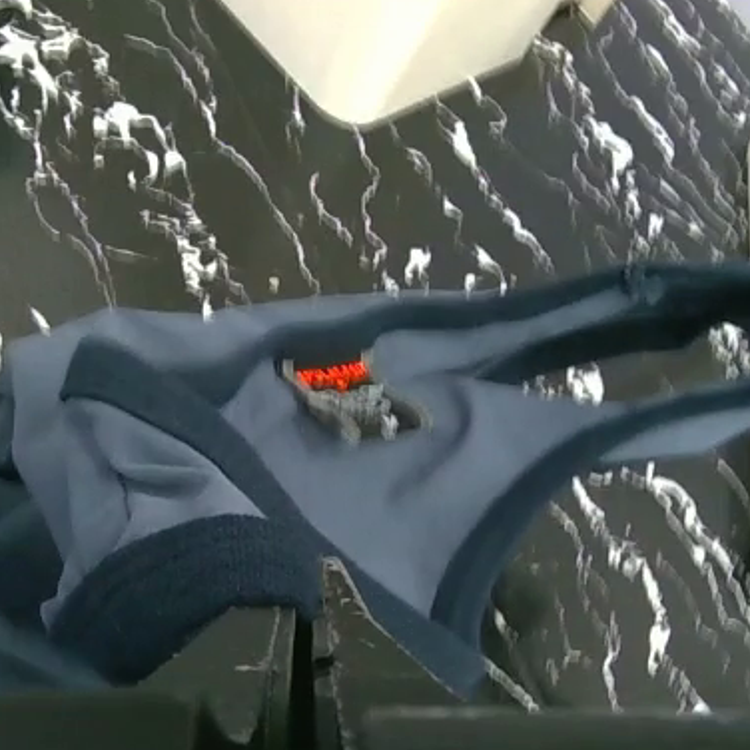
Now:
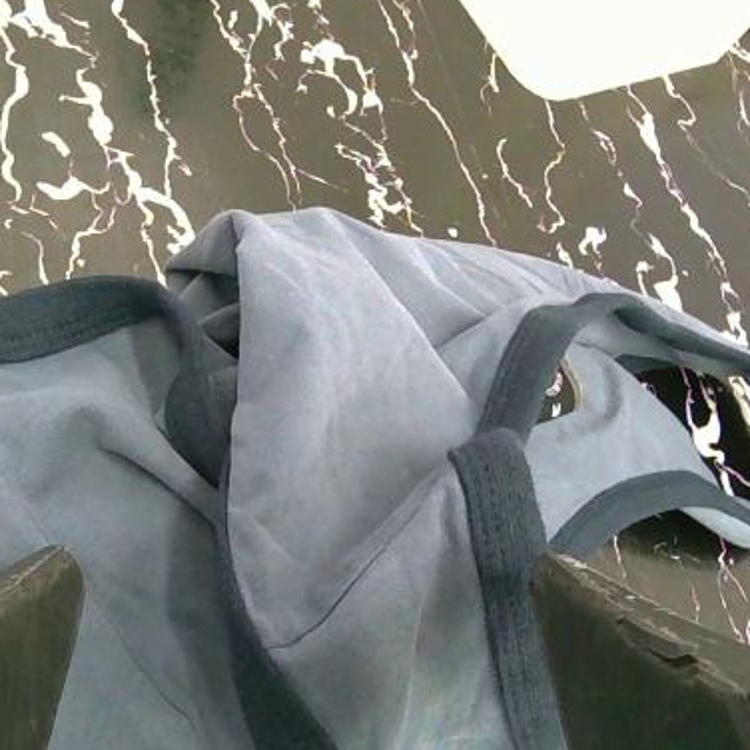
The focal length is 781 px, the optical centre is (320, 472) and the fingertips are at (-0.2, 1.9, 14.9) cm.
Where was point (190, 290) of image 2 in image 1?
out of view
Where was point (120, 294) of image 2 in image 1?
out of view
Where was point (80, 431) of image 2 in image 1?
out of view
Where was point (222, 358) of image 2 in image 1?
[12, 499]
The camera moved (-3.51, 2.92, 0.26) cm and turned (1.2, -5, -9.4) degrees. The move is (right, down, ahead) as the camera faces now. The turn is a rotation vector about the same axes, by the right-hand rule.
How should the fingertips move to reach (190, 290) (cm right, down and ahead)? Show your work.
Same point in image 1: out of view, so can't triangulate
Depth ≈ 26.8 cm
Right of the camera = (x - centre x) * depth / focal length = (190 - 320) * 26.8 / 781 = -4.5 cm
Down from the camera = (y - centre y) * depth / focal length = (290 - 472) * 26.8 / 781 = -6.2 cm
From the fingertips = (right, down, depth) - fingertips = (-4.5, -6.2, 26.8) - (-0.2, 1.9, 14.9) = (-4.3, -8.1, 11.9) cm
Is that point where the fingertips would close? no
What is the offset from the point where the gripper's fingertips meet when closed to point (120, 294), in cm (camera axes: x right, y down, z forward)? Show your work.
Same point in image 1: out of view, so can't triangulate
Depth ≈ 18.9 cm
Right of the camera = (x - centre x) * depth / focal length = (120 - 320) * 18.9 / 781 = -4.8 cm
Down from the camera = (y - centre y) * depth / focal length = (294 - 472) * 18.9 / 781 = -4.3 cm
From the fingertips = (right, down, depth) - fingertips = (-4.8, -4.3, 18.9) - (-0.2, 1.9, 14.9) = (-4.6, -6.2, 4.0) cm
Is that point where the fingertips would close? no
